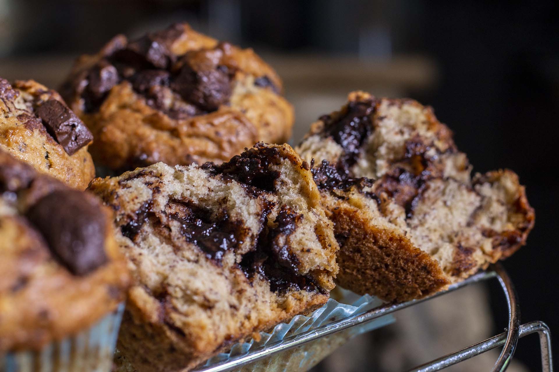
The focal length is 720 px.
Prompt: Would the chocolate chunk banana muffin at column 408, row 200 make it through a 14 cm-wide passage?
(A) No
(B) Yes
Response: (B) Yes

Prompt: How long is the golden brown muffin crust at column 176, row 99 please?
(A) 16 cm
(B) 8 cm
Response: (B) 8 cm

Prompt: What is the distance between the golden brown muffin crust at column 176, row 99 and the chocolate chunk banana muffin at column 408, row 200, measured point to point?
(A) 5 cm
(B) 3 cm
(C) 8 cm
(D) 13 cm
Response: (C) 8 cm

